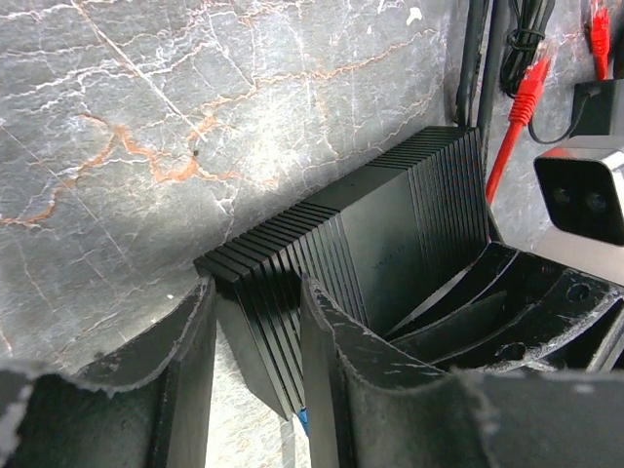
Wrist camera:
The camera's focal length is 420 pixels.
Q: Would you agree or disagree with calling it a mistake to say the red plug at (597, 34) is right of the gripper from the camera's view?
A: disagree
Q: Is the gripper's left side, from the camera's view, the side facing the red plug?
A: no
